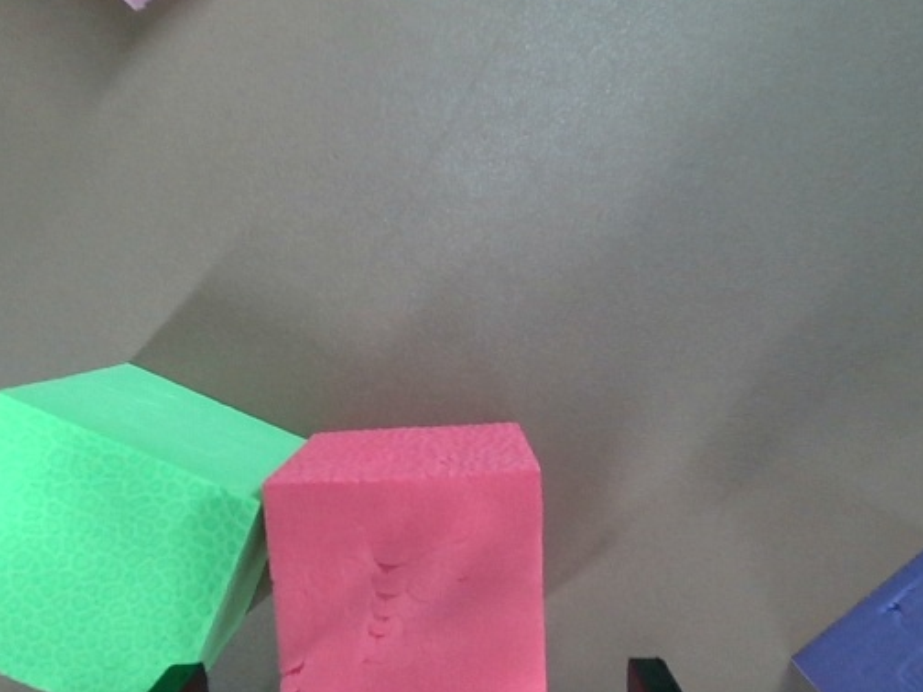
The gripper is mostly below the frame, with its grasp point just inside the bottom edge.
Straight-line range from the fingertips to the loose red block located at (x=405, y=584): 2.4 cm.
